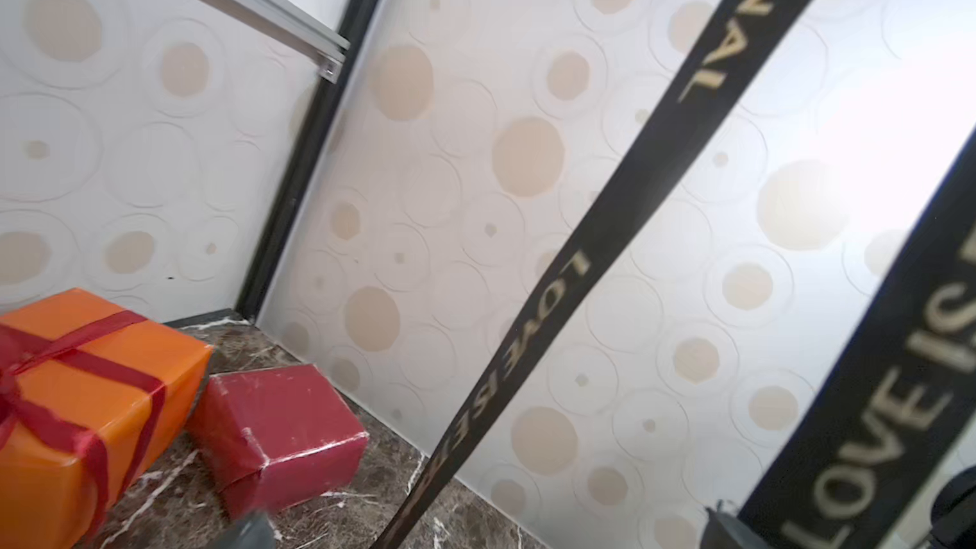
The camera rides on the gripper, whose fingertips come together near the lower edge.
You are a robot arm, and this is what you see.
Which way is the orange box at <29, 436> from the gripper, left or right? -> left
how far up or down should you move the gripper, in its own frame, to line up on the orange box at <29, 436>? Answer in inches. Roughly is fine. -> Go 5 in down.
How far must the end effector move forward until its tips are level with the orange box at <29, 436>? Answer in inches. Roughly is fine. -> That'd be 6 in.
